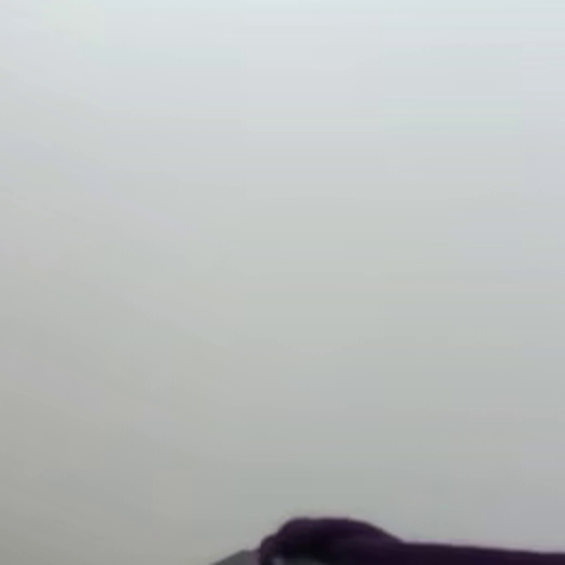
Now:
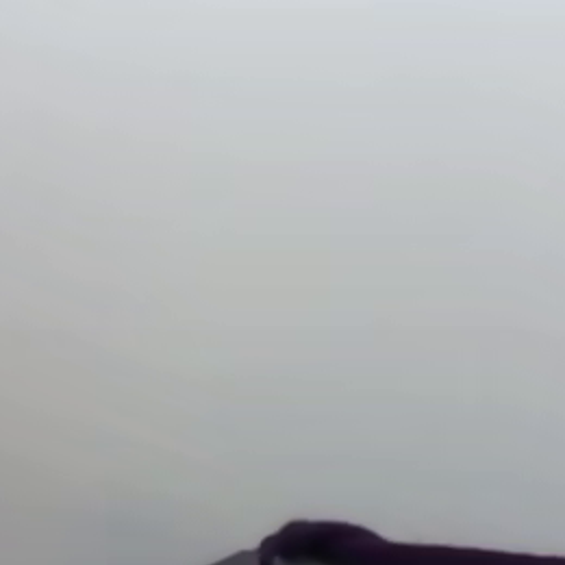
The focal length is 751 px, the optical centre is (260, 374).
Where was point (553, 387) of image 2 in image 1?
[533, 511]
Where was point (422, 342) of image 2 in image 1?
[420, 473]
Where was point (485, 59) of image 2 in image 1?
[477, 225]
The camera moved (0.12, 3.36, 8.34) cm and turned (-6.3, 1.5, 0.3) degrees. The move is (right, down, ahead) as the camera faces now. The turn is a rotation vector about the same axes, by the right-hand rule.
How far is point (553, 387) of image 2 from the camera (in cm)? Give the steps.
In image 1: (533, 511)
Lens distortion: too large to triangulate
Depth by eye: about 46.1 cm
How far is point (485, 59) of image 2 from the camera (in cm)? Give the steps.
In image 1: (477, 225)
Lens distortion: too large to triangulate
Depth by eye: about 44.1 cm
